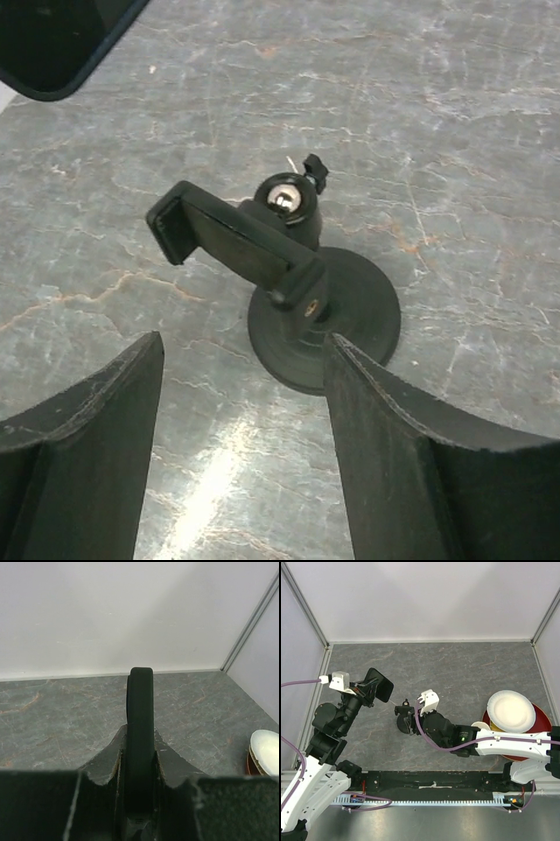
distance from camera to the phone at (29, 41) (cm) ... 12.9
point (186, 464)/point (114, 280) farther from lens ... point (114, 280)
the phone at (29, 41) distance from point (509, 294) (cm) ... 32.2
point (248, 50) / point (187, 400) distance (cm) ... 35.3
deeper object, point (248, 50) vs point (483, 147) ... point (248, 50)
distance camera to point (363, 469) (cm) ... 10.0
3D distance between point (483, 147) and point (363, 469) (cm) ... 34.9
